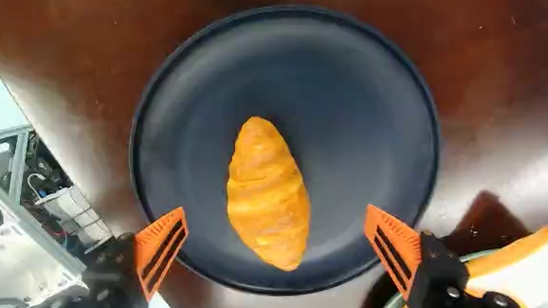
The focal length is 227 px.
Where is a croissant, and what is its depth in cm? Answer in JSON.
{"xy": [268, 194], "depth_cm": 16.2}
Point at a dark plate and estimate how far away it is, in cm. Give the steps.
Location: (361, 122)
Edge pixels: (199, 32), (373, 266)
Span in the image = √((373 - 199)² + (266 - 32)²) = 292 px
Actual span ≈ 25.0 cm
Distance from the camera = focal length × actual span / span in the image = 227 × 25.0 / 292 = 19.4 cm
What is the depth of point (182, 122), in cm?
17.9
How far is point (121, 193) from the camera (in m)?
0.208
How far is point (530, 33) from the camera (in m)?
0.168
